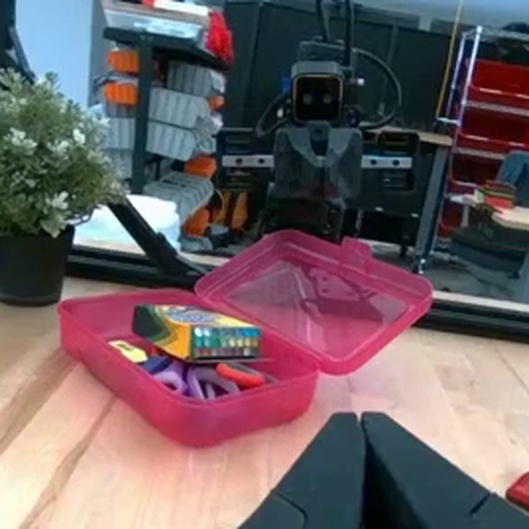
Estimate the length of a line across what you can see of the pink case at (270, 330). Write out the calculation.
True span ≈ 29.2 cm
Opposite edges: (107, 383), (426, 280)
Span in pixels = √((426 - 107)² + (383 - 280)²) = 335 px
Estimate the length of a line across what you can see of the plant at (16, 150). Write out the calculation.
True span ≈ 13.6 cm
Opposite edges: (9, 232), (24, 79)
Span in pixels = √((24 - 9)² + (232 - 79)²) = 154 px
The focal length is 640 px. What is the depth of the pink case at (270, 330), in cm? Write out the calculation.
Depth = focal length · true span / span in pixels = 640 · 29.2 / 335 = 55.8 cm
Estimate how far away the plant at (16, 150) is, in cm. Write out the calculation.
Depth = focal length · true span / span in pixels = 640 · 13.6 / 154 = 56.5 cm
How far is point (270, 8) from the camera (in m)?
3.213
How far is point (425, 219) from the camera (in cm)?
371.5
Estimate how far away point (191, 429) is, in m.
0.429
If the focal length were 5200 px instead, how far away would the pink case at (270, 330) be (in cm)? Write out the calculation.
Depth = focal length · true span / span in pixels = 5200 · 29.2 / 335 = 453.3 cm
